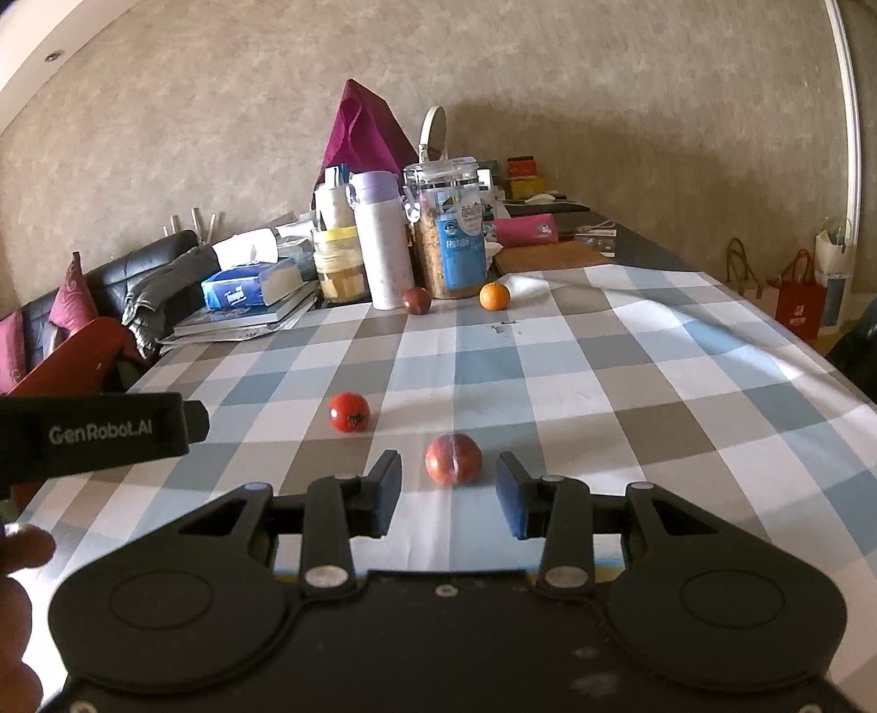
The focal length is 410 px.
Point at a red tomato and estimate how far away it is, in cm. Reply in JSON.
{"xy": [348, 412], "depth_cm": 31.2}
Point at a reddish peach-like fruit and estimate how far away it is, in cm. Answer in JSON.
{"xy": [453, 458], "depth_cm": 24.4}
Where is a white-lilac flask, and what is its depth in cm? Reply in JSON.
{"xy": [381, 242], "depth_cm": 52.5}
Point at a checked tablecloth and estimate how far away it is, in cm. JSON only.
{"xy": [603, 384], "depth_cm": 33.9}
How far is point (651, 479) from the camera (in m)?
0.236
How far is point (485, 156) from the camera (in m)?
1.475
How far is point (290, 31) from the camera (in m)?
1.209
